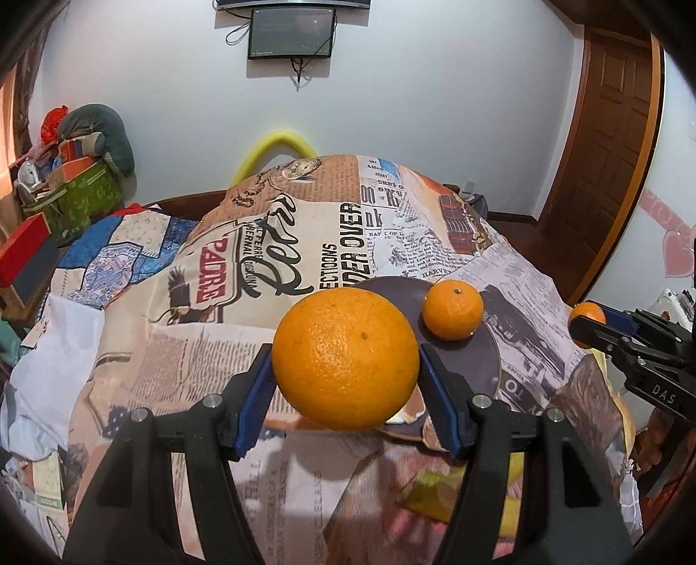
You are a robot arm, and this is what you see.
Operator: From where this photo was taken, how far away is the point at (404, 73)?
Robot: 43.3 inches.
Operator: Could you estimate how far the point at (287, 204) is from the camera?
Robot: 18.6 inches.
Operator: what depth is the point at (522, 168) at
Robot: 64.7 inches.
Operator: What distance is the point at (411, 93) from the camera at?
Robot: 46.8 inches.
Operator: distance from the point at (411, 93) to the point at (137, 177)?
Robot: 64.1 inches.
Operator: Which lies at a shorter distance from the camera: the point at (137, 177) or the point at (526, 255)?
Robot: The point at (137, 177).
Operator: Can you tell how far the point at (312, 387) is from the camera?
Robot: 3.5 inches.
